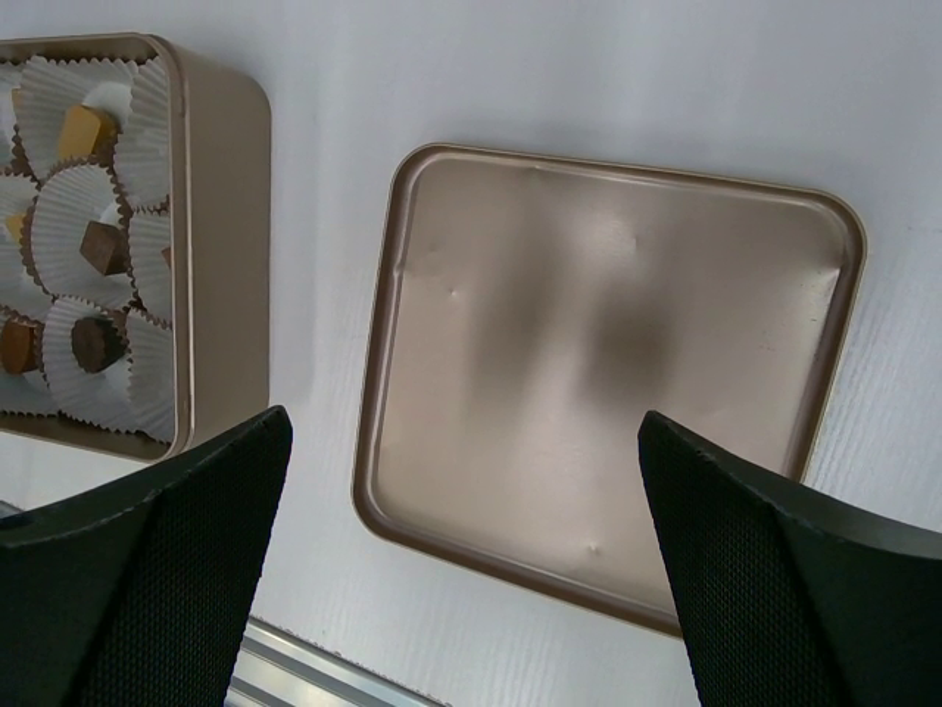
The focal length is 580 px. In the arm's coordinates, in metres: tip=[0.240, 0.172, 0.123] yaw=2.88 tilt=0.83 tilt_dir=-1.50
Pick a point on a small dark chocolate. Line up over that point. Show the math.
Small dark chocolate: at (18, 338)
Where the gripper would land: (549, 370)
Gap right in the image ~ -0.304 m
Gap up in the image ~ 0.005 m
Image right, in the arm's axes = (cos(yaw), sin(yaw)) = (cos(2.88), sin(2.88)) = (-0.966, 0.259)
Image up, in the arm's axes = (-sin(yaw), cos(yaw)) = (-0.259, -0.966)
Move = gap right * image right + gap up * image up = -0.304 * (-0.966, 0.259) + 0.005 * (-0.259, -0.966) = (0.292, -0.084) m
Target = tip + move = (0.240, 0.172) + (0.292, -0.084) = (0.532, 0.088) m
Length of the move = sqrt(0.292**2 + (-0.084)**2) = 0.304 m
Lined up to begin with (within 0.02 m)? 0.304 >= 0.02, so no
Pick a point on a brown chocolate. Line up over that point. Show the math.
Brown chocolate: at (99, 346)
Where the gripper would land: (549, 370)
Gap right in the image ~ -0.241 m
Gap up in the image ~ 0.003 m
Image right, in the arm's axes = (cos(yaw), sin(yaw)) = (cos(2.88), sin(2.88)) = (-0.966, 0.259)
Image up, in the arm's axes = (-sin(yaw), cos(yaw)) = (-0.259, -0.966)
Move = gap right * image right + gap up * image up = -0.241 * (-0.966, 0.259) + 0.003 * (-0.259, -0.966) = (0.232, -0.065) m
Target = tip + move = (0.240, 0.172) + (0.232, -0.065) = (0.472, 0.107) m
Length of the move = sqrt(0.232**2 + (-0.065)**2) = 0.241 m
Lined up to begin with (within 0.02 m)? 0.241 >= 0.02, so no
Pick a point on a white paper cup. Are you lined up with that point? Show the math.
White paper cup: at (80, 195)
Where the gripper would land: (549, 370)
Gap right in the image ~ -0.246 m
Gap up in the image ~ 0.082 m
Image right, in the arm's axes = (cos(yaw), sin(yaw)) = (cos(2.88), sin(2.88)) = (-0.966, 0.259)
Image up, in the arm's axes = (-sin(yaw), cos(yaw)) = (-0.259, -0.966)
Move = gap right * image right + gap up * image up = -0.246 * (-0.966, 0.259) + 0.082 * (-0.259, -0.966) = (0.216, -0.143) m
Target = tip + move = (0.240, 0.172) + (0.216, -0.143) = (0.456, 0.029) m
Length of the move = sqrt(0.216**2 + (-0.143)**2) = 0.259 m
Lined up (within 0.02 m)? 0.259 >= 0.02, so no
